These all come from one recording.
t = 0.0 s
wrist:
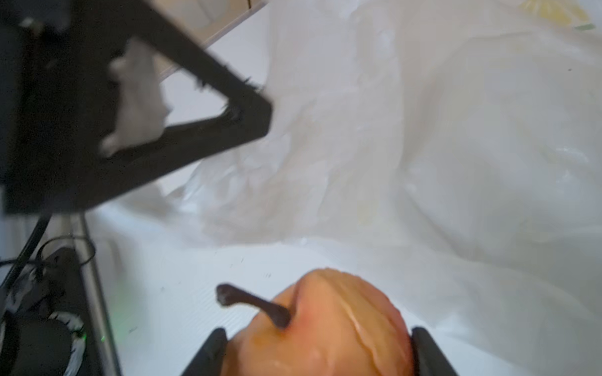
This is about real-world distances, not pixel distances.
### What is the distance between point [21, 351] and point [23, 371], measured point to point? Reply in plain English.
1.5 cm or so.

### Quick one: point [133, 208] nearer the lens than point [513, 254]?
Yes

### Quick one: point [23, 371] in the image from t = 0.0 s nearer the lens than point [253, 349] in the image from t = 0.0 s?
No

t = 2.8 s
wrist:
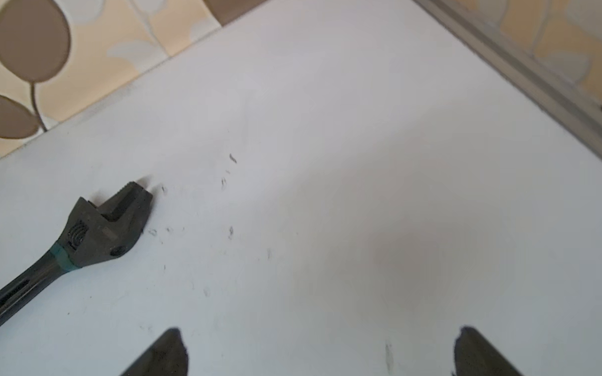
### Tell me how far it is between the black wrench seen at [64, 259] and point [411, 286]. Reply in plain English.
About 28.9 cm apart.

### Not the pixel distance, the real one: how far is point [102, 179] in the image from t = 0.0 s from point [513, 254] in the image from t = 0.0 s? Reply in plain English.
27.9 cm or so.

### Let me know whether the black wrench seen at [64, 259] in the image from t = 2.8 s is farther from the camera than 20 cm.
Yes

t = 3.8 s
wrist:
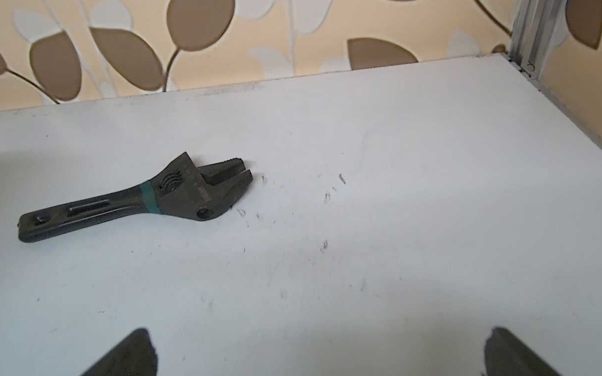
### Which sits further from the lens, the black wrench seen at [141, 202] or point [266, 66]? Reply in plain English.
That's point [266, 66].

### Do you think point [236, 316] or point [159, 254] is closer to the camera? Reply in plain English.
point [236, 316]

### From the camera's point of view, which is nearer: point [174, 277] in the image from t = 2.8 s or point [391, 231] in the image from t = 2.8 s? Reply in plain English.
Point [391, 231] in the image from t = 2.8 s is closest.

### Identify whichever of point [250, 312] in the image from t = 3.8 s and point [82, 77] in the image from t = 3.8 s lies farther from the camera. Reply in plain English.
Point [82, 77] in the image from t = 3.8 s is further away.

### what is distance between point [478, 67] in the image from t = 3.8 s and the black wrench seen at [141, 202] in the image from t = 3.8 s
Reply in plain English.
Looks like 39.8 cm.

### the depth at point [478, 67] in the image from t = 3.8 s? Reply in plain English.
Its depth is about 39.2 cm.

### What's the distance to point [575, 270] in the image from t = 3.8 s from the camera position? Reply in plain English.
20.6 cm or so.

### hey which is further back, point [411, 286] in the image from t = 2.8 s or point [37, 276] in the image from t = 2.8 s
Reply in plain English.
That would be point [37, 276] in the image from t = 2.8 s.

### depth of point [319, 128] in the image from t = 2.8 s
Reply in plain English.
The camera is 28.7 cm from point [319, 128] in the image from t = 2.8 s.

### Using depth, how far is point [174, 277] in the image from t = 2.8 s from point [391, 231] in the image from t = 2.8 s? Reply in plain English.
Best guess: 16.9 cm.

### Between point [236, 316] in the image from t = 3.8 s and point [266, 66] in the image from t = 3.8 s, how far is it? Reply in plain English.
Looks like 34.0 cm.

